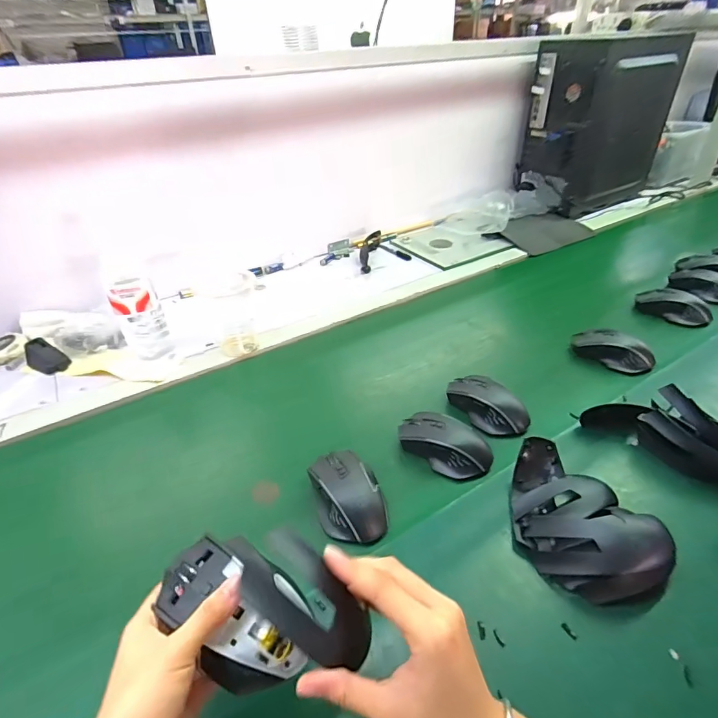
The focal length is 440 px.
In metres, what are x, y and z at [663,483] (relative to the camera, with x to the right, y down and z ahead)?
(0.347, 0.142, 0.496)

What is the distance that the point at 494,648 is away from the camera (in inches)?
14.49

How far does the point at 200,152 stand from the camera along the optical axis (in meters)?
0.857

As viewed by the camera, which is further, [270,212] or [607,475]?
[270,212]

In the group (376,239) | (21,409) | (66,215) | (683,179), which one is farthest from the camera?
(683,179)

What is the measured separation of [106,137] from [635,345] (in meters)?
0.940

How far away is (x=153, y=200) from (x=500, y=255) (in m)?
0.734

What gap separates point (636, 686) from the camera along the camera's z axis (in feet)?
1.127

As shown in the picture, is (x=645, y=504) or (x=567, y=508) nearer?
(x=567, y=508)

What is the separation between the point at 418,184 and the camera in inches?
42.99

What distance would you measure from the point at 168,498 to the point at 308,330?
0.426 m

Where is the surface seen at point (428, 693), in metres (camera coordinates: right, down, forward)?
(0.040, 0.191, 0.248)

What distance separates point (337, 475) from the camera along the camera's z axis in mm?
481

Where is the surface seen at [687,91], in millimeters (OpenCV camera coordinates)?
(1146, -934, 1523)

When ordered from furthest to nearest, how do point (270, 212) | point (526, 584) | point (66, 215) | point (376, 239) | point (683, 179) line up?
point (683, 179) → point (376, 239) → point (270, 212) → point (66, 215) → point (526, 584)

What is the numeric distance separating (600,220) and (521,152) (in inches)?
11.12

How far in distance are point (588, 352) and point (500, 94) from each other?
740mm

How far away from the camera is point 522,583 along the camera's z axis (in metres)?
0.413

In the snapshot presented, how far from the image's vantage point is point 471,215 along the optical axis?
118.8 cm

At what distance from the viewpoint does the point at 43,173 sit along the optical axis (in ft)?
2.396

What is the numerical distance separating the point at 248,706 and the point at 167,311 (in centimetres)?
70.0

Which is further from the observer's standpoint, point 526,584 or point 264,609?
point 526,584

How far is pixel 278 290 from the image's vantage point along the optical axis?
92.2 centimetres
